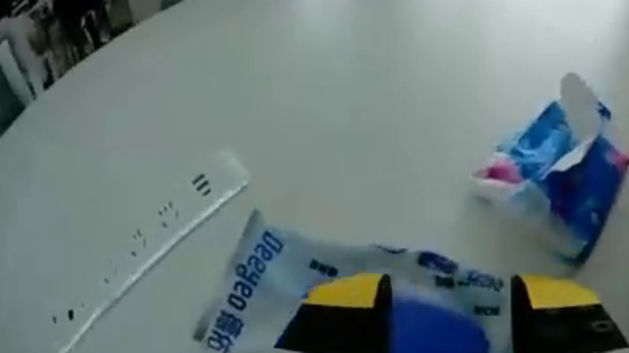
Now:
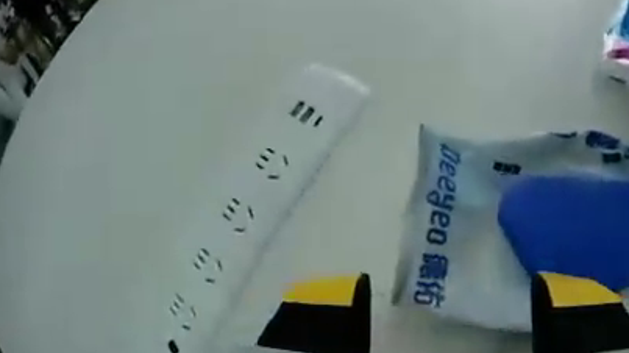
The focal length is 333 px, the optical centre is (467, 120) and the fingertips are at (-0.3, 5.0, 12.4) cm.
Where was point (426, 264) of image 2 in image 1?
[223, 319]
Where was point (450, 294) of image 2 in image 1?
[236, 350]
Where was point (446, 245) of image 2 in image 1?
[244, 312]
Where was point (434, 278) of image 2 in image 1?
[228, 333]
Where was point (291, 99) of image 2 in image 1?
[195, 171]
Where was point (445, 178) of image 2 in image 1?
[257, 259]
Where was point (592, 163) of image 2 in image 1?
[422, 283]
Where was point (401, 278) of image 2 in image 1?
[203, 324]
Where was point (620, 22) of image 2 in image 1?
[517, 138]
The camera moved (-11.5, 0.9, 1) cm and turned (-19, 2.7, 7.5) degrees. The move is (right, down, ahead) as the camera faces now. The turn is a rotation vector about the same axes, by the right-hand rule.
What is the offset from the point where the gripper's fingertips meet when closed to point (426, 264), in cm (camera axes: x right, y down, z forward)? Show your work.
In image 1: (223, 319)
Lens distortion: too large to triangulate
Depth: about 15.8 cm
Right of the camera: about -2.1 cm
Down from the camera: about 7.4 cm
Offset = (right, down, depth) - fingertips = (-2.1, 7.4, 15.8) - (-0.3, 5.0, 12.4) = (-1.8, 2.4, 3.4) cm
Between the fingers? no
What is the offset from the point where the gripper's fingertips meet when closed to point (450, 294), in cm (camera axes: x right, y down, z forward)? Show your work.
In image 1: (236, 350)
Lens distortion: too large to triangulate
Depth: about 15.5 cm
Right of the camera: about -0.9 cm
Down from the camera: about 9.0 cm
Offset = (right, down, depth) - fingertips = (-0.9, 9.0, 15.5) - (-0.3, 5.0, 12.4) = (-0.6, 4.0, 3.1) cm
Between the fingers? no
